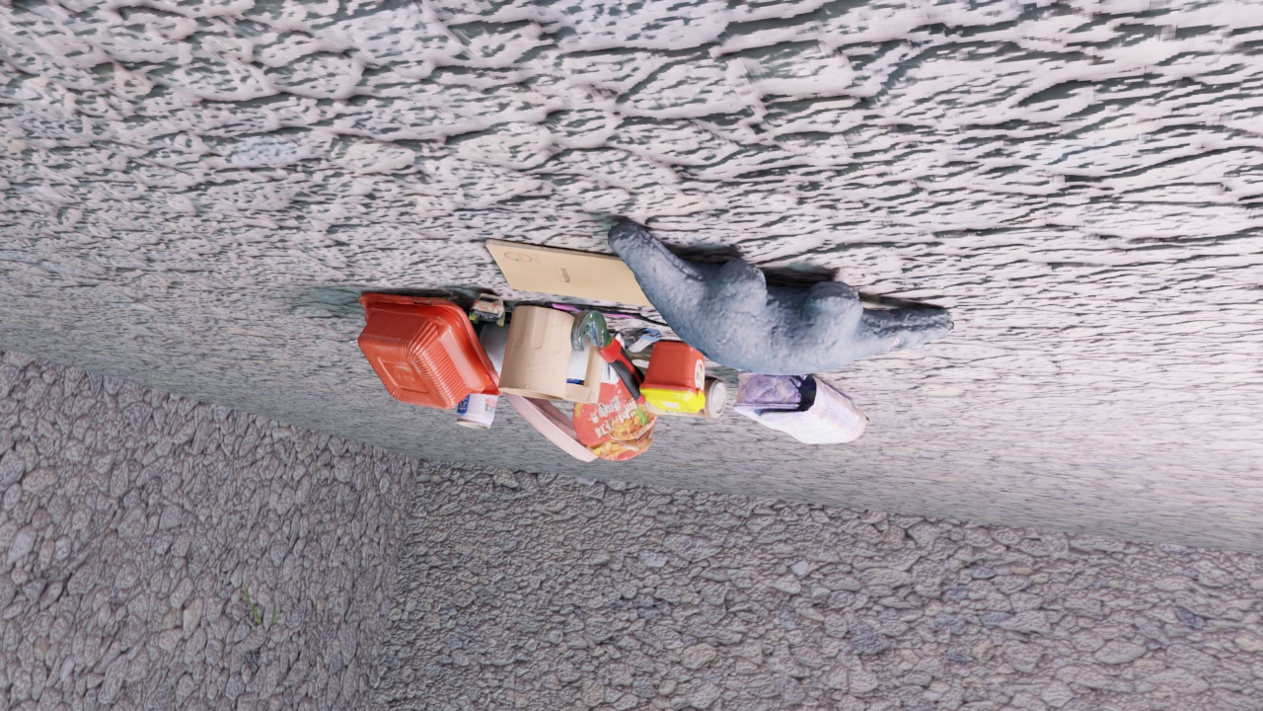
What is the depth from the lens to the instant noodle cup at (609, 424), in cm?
146.9
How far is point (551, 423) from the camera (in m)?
1.490
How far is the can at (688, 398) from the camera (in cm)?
137.8
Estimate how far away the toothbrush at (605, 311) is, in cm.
106.1
